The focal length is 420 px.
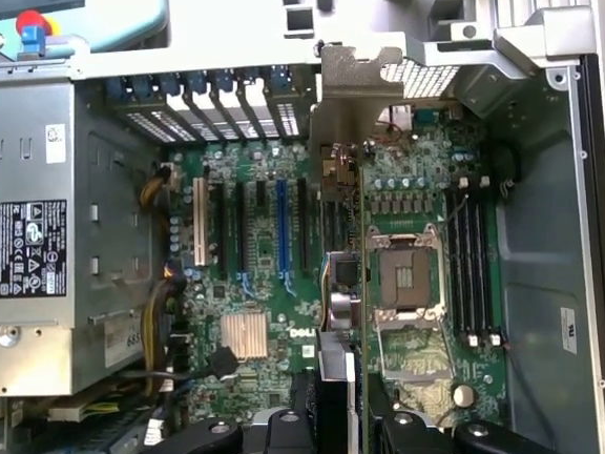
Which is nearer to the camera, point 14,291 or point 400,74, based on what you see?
point 14,291

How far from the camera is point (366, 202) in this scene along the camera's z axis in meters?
0.408

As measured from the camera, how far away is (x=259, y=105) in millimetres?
330

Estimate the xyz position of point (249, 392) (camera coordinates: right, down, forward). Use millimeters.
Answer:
(-52, 162, 402)

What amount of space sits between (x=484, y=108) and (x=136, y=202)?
12.19 inches

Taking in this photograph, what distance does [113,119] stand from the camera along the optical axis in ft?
1.083

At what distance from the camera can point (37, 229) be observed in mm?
272

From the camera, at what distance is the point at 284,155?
41.8cm

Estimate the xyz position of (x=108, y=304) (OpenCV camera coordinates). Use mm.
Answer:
(-147, 58, 311)

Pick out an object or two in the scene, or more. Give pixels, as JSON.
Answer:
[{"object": "gpu", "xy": [339, 286]}]

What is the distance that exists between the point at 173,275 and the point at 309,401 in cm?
26.4

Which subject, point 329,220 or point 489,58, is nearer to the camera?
point 489,58

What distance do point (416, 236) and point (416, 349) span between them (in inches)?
4.25

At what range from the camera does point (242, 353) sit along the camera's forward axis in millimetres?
398

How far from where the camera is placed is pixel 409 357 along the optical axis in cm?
39.4

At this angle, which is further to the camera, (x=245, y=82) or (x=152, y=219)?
(x=152, y=219)

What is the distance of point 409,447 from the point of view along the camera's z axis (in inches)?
3.30

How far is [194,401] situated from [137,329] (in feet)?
0.331
